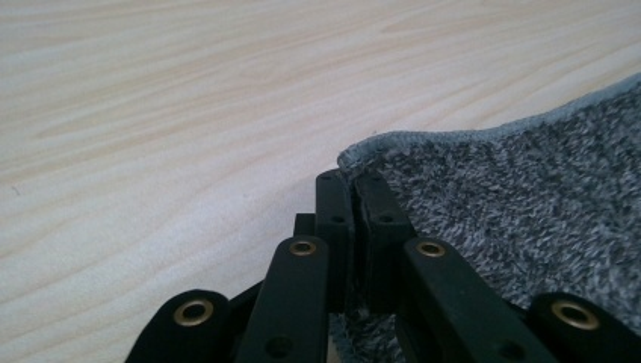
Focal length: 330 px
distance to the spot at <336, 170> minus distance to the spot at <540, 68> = -51 mm
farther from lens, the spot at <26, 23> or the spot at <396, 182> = the spot at <26, 23>
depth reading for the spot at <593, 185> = 132 mm
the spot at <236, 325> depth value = 64 mm
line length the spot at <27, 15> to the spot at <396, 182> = 222 mm
